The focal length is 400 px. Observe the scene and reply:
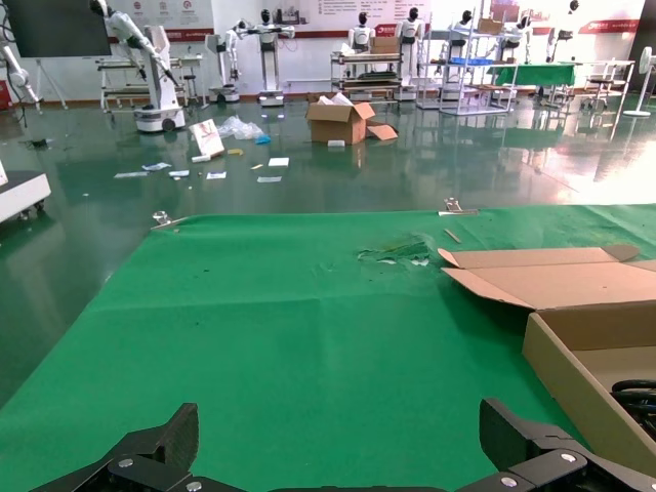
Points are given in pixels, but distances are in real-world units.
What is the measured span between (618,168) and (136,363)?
3.853 metres

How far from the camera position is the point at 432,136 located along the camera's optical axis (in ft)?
13.648

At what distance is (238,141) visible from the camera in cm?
418.3

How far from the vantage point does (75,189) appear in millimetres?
3075

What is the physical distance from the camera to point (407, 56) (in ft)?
16.656

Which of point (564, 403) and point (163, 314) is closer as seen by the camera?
point (564, 403)

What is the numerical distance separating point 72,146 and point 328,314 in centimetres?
459.2

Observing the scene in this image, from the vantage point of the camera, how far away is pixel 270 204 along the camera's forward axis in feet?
9.277

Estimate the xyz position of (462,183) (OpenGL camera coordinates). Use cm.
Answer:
(104.1, 45.4, -303.8)

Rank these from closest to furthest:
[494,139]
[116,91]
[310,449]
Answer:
[310,449]
[494,139]
[116,91]

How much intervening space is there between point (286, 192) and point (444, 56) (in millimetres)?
3262

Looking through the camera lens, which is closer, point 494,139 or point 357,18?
point 494,139

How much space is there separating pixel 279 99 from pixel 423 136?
7.372 feet

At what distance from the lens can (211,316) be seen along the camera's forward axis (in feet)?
1.711

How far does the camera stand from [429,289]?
56.4 centimetres

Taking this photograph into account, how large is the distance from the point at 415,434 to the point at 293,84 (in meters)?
5.795

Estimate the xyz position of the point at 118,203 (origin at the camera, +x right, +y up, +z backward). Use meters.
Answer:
(-1.462, 0.287, -2.827)

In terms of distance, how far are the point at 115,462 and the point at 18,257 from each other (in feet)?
8.419

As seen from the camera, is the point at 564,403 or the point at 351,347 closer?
the point at 564,403

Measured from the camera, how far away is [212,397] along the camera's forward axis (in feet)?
1.316

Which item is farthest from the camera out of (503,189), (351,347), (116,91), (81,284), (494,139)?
(116,91)

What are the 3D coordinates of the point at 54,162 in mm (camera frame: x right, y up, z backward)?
(-2494, 753, -3672)

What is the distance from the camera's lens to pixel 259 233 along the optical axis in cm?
75.9
